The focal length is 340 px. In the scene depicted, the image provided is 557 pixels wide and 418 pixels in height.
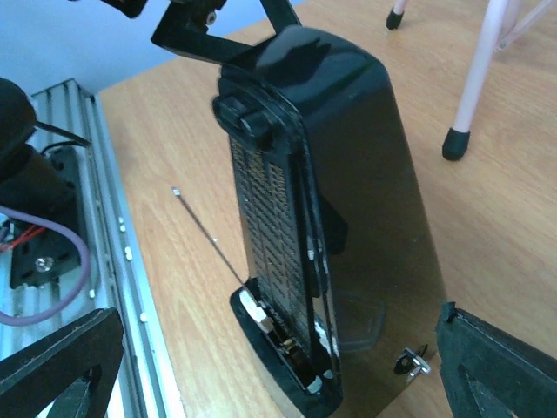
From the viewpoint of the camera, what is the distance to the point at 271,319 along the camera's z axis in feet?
0.558

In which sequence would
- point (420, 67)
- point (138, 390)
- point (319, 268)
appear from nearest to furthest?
point (319, 268)
point (138, 390)
point (420, 67)

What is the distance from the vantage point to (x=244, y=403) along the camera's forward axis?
21.7cm

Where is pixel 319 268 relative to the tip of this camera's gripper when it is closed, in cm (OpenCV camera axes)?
(1.2, -1.6, 0.3)

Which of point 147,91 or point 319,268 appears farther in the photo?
point 147,91

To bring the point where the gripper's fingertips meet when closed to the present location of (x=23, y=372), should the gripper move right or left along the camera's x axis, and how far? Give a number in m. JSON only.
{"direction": "left", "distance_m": 0.046}

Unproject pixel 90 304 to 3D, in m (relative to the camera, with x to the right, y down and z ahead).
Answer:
(-0.158, 0.083, 0.289)

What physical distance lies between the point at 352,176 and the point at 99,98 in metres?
0.555

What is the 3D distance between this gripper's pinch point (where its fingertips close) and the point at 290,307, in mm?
43

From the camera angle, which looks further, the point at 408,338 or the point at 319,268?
the point at 408,338

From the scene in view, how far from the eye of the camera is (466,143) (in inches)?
11.43

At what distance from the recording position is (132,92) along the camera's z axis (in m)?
0.510

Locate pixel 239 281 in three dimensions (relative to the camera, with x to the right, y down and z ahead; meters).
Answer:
(-0.029, 0.060, 0.272)

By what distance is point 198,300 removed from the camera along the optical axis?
0.886 ft

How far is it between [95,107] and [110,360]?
1.797 feet

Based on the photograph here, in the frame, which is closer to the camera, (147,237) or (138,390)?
(138,390)

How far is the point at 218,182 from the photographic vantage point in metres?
0.349

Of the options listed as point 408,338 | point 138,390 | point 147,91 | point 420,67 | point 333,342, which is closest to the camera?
point 333,342

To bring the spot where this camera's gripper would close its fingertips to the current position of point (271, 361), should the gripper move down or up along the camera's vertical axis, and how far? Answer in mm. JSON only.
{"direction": "down", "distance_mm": 41}

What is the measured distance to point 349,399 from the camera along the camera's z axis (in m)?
0.151

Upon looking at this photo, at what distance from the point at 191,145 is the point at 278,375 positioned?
29.7cm

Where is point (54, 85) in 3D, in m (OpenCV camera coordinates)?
(-0.376, -0.205, 0.574)

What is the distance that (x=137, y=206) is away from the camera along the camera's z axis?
352 millimetres

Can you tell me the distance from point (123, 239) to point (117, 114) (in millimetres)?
230

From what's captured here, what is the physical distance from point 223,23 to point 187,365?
58.3 cm

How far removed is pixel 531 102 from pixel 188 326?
0.374 metres

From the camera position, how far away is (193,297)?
273mm
